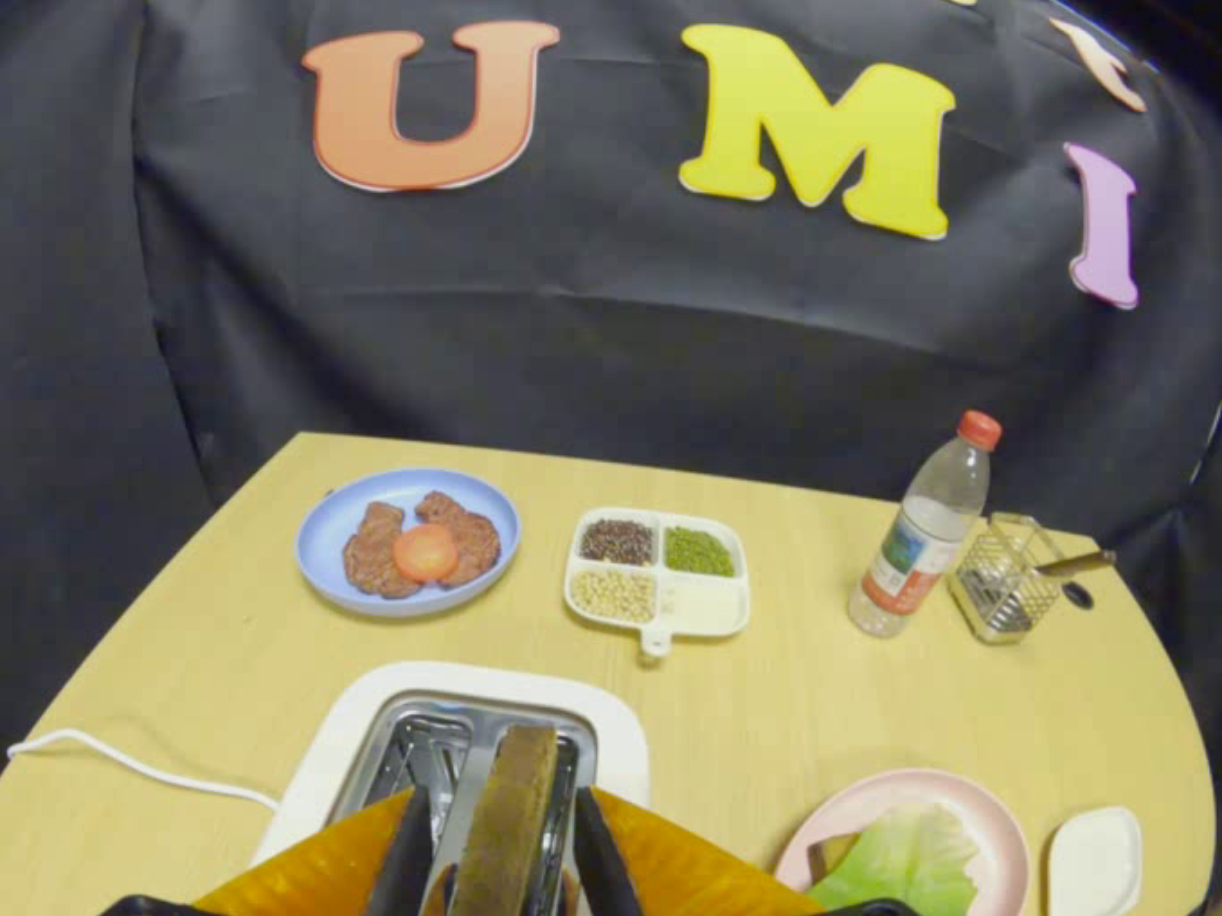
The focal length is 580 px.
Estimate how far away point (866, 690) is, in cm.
40.1
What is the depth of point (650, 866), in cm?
9.7
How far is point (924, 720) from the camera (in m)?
0.370
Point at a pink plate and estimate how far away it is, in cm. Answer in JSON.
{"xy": [864, 801], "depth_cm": 29.8}
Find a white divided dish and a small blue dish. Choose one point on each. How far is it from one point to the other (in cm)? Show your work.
White divided dish: pixel (697, 598), depth ≈ 46.8 cm
Small blue dish: pixel (400, 486), depth ≈ 57.2 cm
Offset in the image plane ≈ 29.4 cm
Depth offset = 57.2 - 46.8 = 10.4 cm
Total distance = √(offset in the image plane² + depth offset²) = √(29.4² + 10.4²) = 31.2 cm
